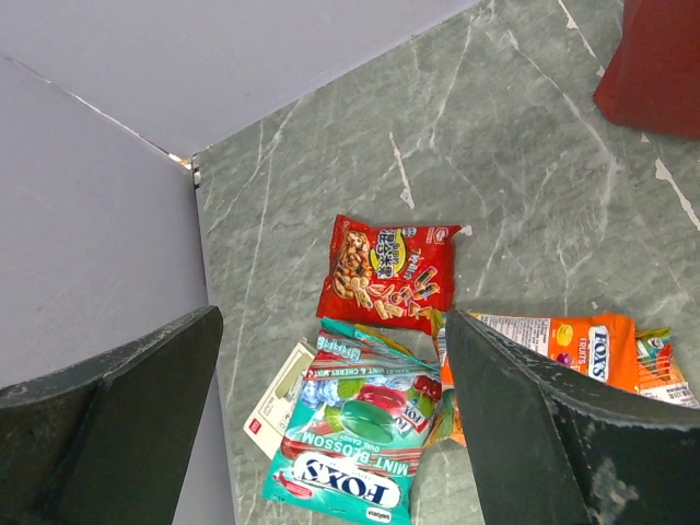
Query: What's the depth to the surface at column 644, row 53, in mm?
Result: 306
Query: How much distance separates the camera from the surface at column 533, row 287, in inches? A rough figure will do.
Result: 16
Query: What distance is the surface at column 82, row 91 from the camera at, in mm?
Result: 509
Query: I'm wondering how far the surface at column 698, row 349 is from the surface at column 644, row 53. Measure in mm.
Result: 232
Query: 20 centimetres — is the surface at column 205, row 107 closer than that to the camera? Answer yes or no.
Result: No.
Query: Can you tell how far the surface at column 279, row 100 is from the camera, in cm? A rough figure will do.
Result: 59
